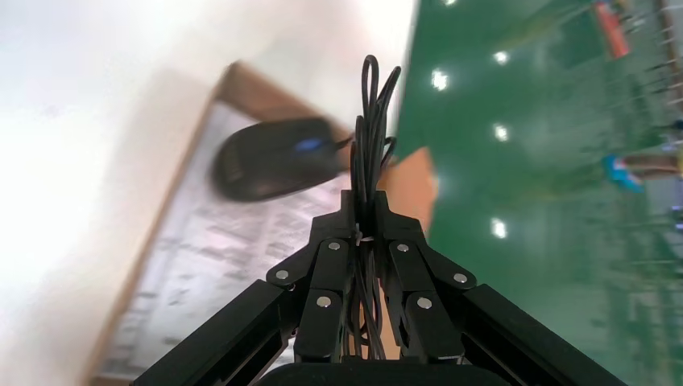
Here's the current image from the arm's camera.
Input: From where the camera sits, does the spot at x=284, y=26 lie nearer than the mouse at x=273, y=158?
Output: nope
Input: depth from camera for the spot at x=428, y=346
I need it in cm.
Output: around 7.8 centimeters
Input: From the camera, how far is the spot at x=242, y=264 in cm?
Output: around 29.0 centimeters
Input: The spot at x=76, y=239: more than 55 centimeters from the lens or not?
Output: nope
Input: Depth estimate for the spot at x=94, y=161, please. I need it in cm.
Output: around 24.8 centimeters
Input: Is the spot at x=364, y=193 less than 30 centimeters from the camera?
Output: yep
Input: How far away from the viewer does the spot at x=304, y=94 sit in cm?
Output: around 36.1 centimeters
